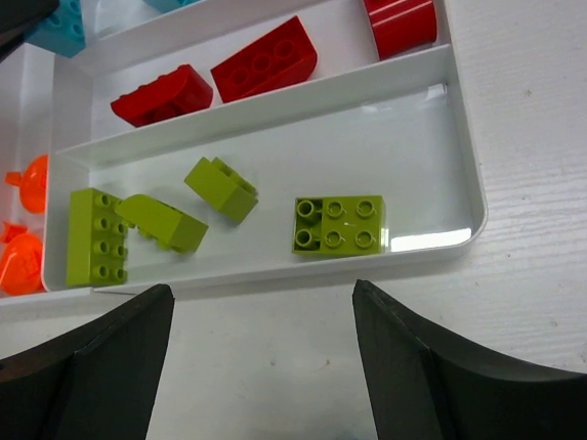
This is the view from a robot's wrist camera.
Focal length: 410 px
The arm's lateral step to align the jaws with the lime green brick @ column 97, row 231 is 4.3 inches left.
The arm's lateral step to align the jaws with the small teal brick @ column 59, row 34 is 5.1 inches left.
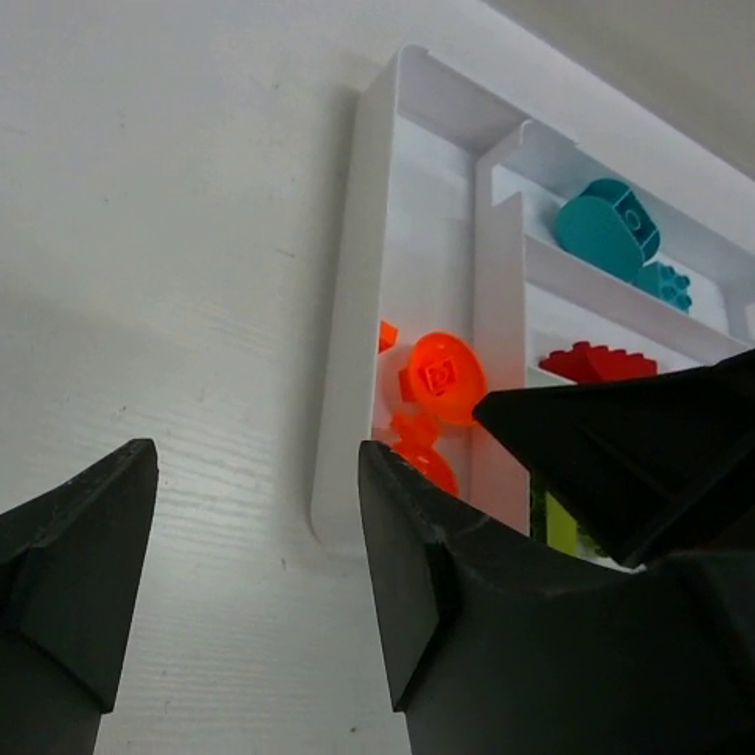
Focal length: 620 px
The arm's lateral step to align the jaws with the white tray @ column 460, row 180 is 4.4 inches right.
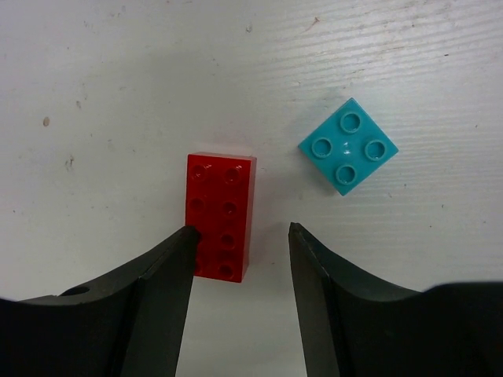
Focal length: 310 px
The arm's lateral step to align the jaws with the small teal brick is 1.9 inches right.
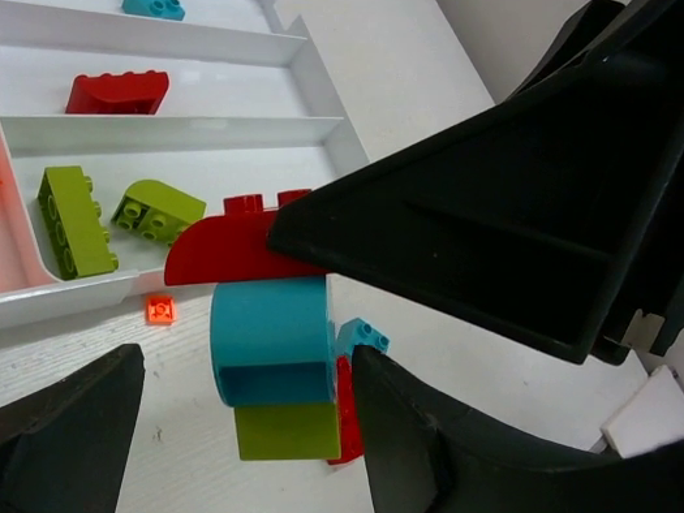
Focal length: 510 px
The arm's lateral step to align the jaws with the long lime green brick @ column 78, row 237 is 3.7 inches left.
